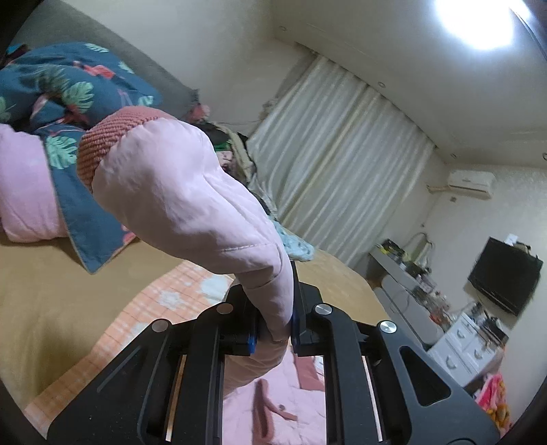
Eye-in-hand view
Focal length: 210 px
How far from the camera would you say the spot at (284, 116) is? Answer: Maybe 2.500 meters.
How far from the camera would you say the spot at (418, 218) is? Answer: Maybe 2.729 meters.
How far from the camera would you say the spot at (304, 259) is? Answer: Maybe 1.241 meters.
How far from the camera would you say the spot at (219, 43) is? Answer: Maybe 1.580 meters.
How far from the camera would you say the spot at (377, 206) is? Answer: Maybe 2.694 meters.
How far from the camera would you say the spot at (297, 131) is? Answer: Maybe 2.538 meters.
